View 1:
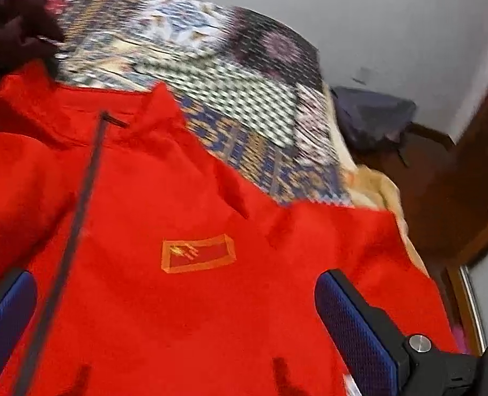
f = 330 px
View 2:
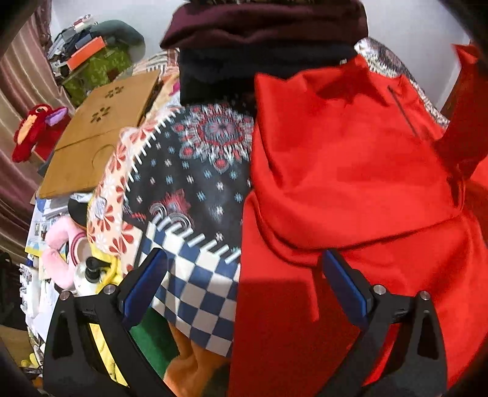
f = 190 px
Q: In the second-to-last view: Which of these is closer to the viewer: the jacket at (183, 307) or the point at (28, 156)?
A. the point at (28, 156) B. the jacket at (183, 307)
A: B
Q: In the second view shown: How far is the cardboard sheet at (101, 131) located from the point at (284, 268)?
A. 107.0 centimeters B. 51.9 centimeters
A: B
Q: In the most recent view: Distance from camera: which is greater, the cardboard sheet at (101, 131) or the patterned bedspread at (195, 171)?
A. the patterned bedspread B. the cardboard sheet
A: B
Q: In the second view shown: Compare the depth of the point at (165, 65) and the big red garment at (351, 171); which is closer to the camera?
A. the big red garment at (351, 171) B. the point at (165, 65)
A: A
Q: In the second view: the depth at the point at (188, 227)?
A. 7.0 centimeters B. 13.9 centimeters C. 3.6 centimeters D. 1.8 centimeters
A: B
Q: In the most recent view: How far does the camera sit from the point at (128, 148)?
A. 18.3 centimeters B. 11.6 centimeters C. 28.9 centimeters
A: A
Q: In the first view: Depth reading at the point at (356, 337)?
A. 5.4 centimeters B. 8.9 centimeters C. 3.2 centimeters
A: B
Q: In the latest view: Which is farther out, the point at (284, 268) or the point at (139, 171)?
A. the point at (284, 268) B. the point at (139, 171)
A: B
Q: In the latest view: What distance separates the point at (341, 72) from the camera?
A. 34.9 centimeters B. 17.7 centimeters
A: B
